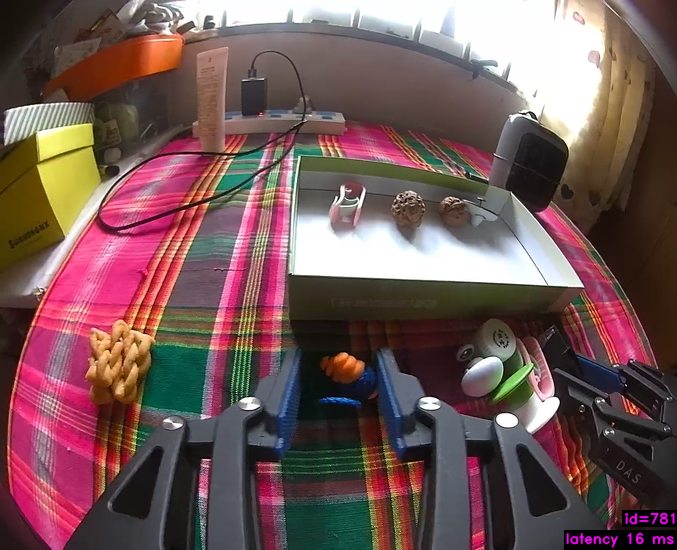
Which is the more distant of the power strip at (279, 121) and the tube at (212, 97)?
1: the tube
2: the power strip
2
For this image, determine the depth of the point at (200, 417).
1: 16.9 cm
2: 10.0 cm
2
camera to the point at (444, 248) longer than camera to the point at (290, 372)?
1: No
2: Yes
2
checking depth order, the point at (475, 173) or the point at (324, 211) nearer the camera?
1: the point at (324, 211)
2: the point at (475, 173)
1
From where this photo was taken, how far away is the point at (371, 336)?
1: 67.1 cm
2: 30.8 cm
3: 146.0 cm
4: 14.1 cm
4
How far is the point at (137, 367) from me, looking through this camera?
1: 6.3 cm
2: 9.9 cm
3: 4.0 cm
2
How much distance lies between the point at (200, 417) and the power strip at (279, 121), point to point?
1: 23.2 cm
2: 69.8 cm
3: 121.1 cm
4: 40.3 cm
4
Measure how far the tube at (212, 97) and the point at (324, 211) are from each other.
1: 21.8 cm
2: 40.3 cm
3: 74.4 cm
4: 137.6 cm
1
